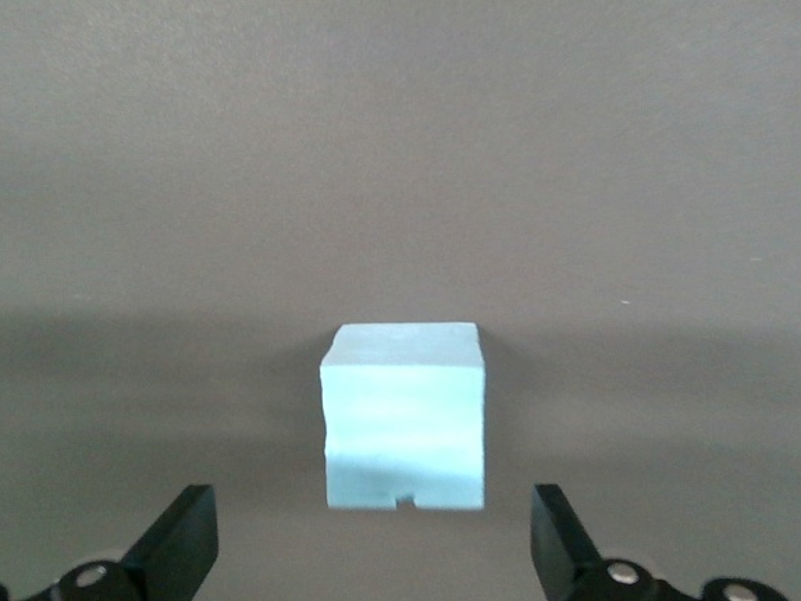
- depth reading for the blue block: 200 mm
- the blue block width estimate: 60 mm
